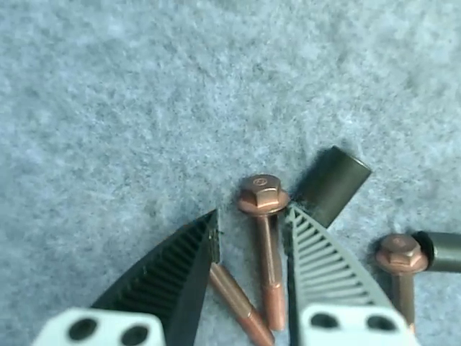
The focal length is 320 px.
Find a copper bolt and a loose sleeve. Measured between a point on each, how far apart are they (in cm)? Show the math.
Copper bolt: pixel (267, 252), depth ≈ 13.2 cm
Loose sleeve: pixel (333, 184), depth ≈ 12.4 cm
Difference across the image ≈ 3.7 cm
Depth difference = 13.2 − 12.4 = 0.8 cm
Straight-line distance = √(difference across the image² + depth difference²) = √(3.7² + 0.8²) = 3.8 cm
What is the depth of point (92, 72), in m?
0.111
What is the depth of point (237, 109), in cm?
12.2
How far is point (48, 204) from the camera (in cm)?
12.0
